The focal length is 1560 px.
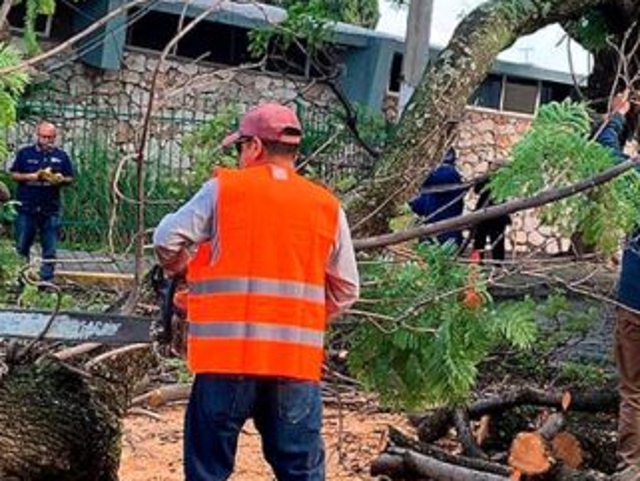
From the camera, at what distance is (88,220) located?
645 inches

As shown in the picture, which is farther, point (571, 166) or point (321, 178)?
point (321, 178)

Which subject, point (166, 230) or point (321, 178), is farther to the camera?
point (321, 178)

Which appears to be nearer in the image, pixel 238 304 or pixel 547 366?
pixel 238 304

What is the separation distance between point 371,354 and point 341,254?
1.32 meters

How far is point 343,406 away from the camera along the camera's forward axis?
9.15 metres

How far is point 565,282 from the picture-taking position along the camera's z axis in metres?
6.84

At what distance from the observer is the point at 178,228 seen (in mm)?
4933

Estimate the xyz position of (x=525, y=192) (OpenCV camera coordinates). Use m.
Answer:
(0.78, -0.18, 5.91)

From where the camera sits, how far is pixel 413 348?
20.4ft

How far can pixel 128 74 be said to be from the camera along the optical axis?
65.6 feet

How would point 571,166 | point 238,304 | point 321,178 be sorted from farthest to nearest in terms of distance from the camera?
point 321,178
point 571,166
point 238,304

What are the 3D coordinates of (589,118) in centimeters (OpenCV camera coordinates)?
(106, -48, 612)

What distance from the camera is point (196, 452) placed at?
5046 mm

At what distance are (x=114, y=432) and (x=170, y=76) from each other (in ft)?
7.19

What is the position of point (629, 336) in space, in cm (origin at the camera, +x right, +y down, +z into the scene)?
(146, 45, 735)

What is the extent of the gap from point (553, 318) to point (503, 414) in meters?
0.61

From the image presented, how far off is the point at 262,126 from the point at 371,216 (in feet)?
5.00

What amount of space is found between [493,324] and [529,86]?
24.6 m

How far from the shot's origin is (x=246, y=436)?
8.06 meters

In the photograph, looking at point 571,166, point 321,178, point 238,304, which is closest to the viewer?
point 238,304

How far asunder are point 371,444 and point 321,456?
3066 mm

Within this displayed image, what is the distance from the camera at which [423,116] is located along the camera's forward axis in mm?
6725
